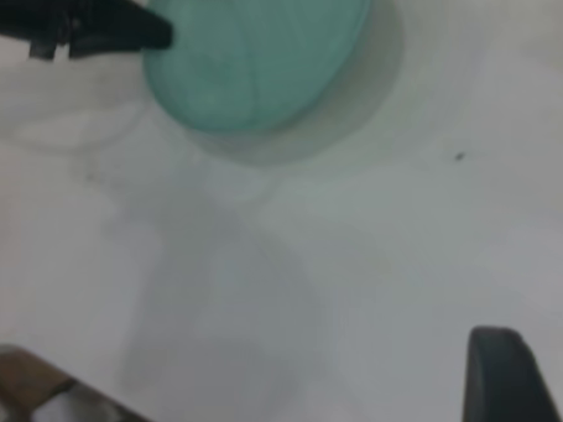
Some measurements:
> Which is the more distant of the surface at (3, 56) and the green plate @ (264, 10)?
surface at (3, 56)
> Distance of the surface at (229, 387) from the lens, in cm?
48.7
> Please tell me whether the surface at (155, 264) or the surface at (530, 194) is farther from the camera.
surface at (155, 264)
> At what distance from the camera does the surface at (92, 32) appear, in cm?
53.2
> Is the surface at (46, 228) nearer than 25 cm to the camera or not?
no
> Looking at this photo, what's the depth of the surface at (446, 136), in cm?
51.0
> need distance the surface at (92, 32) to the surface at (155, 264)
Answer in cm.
16.9
